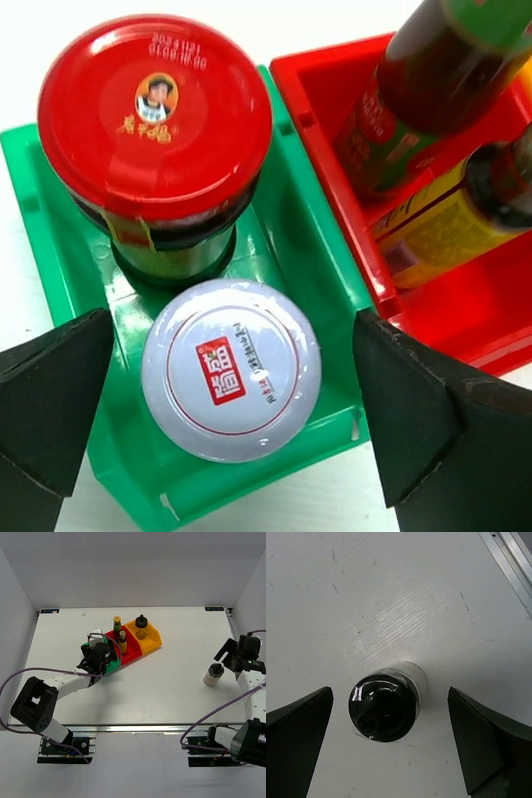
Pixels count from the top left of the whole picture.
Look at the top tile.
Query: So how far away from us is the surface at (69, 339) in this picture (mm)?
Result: 112 mm.
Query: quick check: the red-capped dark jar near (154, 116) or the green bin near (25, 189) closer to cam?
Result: The red-capped dark jar.
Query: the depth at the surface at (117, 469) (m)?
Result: 0.150 m.
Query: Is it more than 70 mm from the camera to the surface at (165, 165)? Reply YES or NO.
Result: YES.
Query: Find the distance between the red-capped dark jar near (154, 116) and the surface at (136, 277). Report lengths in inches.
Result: 4.6 in.
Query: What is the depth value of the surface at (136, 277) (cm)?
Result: 22.0 cm.
